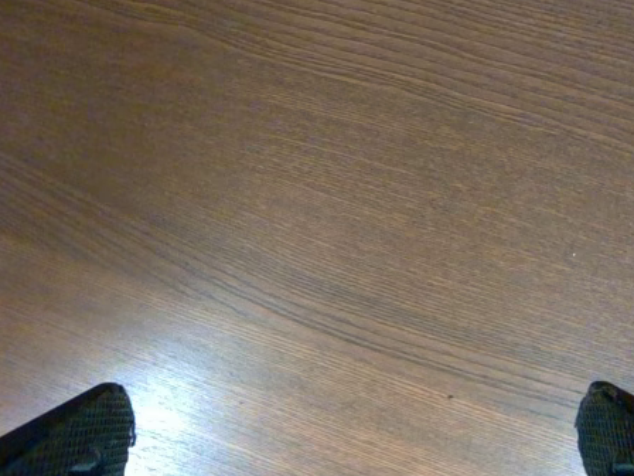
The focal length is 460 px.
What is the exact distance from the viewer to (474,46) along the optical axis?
0.878 feet

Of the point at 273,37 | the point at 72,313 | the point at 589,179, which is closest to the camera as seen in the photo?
the point at 589,179

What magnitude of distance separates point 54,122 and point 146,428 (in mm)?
239

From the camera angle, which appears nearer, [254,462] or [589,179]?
[589,179]

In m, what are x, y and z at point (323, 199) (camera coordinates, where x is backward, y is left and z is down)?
(-0.304, -0.005, -0.026)

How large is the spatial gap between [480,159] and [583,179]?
6.1 centimetres

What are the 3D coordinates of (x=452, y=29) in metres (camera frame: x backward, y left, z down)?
(-0.270, -0.081, -0.126)

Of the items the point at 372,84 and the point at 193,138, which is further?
the point at 193,138

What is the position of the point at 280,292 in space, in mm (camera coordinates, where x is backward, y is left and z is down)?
(-320, 24, 38)

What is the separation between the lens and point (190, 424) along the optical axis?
352mm

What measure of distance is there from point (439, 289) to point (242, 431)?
179mm

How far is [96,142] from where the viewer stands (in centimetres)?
34.6

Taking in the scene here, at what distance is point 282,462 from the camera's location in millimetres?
335

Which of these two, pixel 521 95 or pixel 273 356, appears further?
pixel 273 356

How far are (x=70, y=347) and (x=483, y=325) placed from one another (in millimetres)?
312

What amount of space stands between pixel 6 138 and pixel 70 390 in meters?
0.199

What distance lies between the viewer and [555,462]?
0.281 meters

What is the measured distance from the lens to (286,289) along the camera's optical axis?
12.55 inches

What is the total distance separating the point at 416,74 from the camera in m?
0.279

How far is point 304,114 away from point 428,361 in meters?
0.181

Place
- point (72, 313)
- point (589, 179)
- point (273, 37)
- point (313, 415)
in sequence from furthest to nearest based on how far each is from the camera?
point (72, 313), point (313, 415), point (273, 37), point (589, 179)

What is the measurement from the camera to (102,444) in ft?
0.291

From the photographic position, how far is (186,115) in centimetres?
32.5
